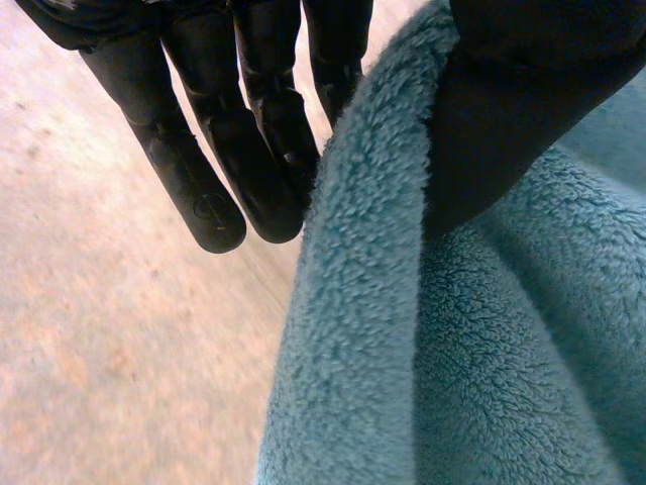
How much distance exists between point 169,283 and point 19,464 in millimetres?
299

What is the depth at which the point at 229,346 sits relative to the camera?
24.49 inches

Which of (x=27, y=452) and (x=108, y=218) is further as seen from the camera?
(x=108, y=218)

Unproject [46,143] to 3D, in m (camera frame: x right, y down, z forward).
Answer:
(-0.455, -0.168, 0.645)

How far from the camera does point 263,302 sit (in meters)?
0.653

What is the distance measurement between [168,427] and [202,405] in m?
0.055

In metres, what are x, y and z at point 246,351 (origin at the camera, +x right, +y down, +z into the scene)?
(-0.122, 0.166, 0.626)

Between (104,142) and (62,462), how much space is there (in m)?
0.487

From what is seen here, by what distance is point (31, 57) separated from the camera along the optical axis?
2.222 ft

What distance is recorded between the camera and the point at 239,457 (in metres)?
0.583

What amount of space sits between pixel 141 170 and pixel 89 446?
42.5 centimetres

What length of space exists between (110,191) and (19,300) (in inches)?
8.17

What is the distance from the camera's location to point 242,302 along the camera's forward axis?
0.645m

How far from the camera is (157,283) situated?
0.625 meters

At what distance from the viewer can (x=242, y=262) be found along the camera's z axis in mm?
664

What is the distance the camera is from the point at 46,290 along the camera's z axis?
588 millimetres

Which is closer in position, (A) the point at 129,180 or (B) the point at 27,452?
(B) the point at 27,452

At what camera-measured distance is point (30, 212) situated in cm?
61.2

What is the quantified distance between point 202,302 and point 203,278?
3.9 centimetres

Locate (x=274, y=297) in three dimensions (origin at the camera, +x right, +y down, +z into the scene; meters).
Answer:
(-0.083, 0.086, 0.659)
